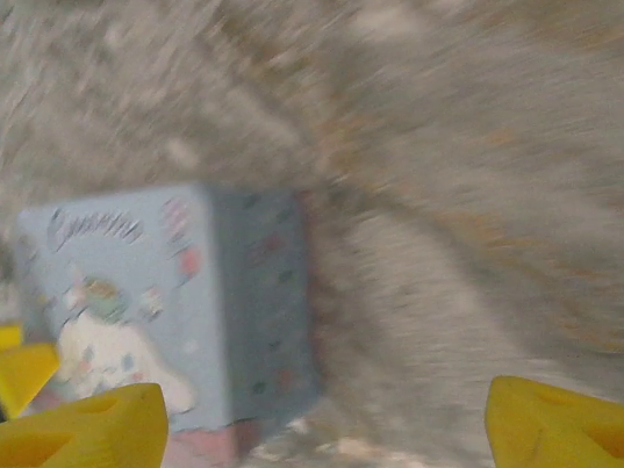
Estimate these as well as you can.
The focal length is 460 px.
Q: What's the camera depth reading for the tin at x=169, y=300 in inches? Leave out the unit.
A: 7.9
Q: From the camera's point of view, is pixel x=11, y=14 or pixel x=348, y=270 farther away?
A: pixel x=11, y=14
Q: Length of the straight line joining the tin at x=169, y=300 and pixel x=210, y=404 in inches? Leave out the unit.
A: 1.9
Q: Is pixel x=144, y=42 further away from the camera than pixel x=210, y=404? (yes/no)
A: Yes.
Q: Does pixel x=410, y=22 lie farther from the camera than pixel x=350, y=433? (yes/no)
A: No.
Q: In the actual world, pixel x=410, y=22 is how far from pixel x=11, y=14 in inches? Leave out the unit.
A: 15.2
